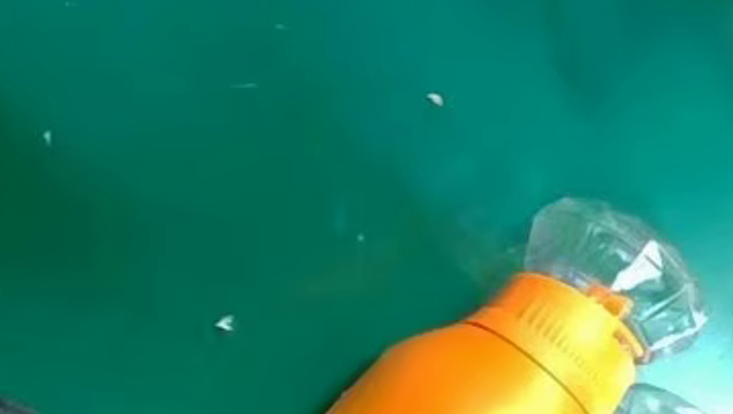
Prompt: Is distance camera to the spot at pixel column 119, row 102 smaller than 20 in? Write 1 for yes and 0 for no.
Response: 1

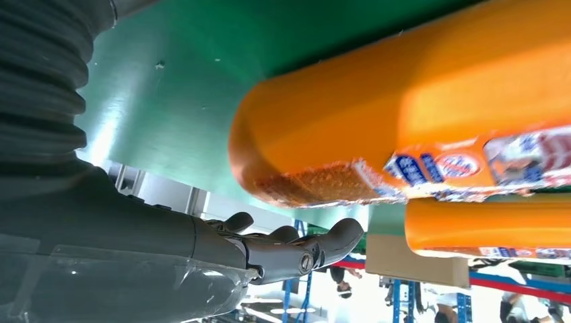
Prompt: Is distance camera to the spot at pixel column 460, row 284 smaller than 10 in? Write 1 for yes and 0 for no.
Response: 0

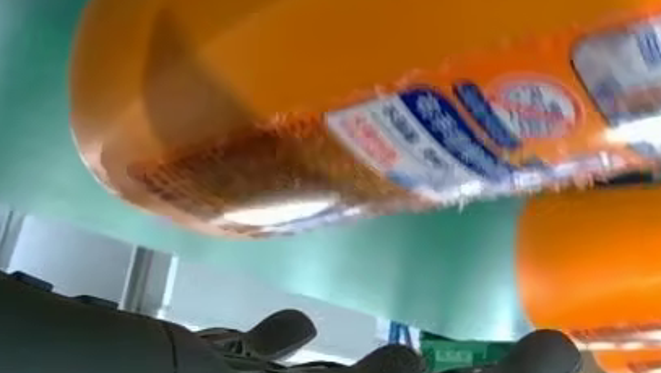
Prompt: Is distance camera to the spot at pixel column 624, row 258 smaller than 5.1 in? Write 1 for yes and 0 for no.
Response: 0

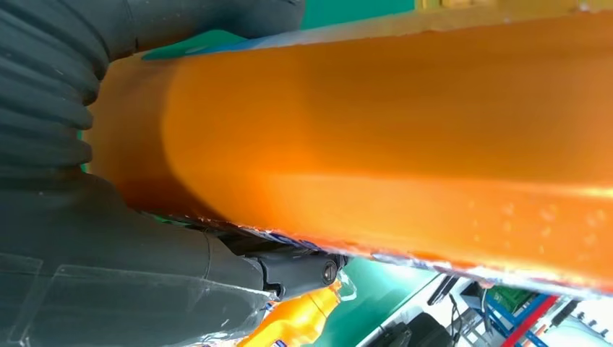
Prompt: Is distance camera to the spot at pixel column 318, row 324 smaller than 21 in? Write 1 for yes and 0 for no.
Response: 1

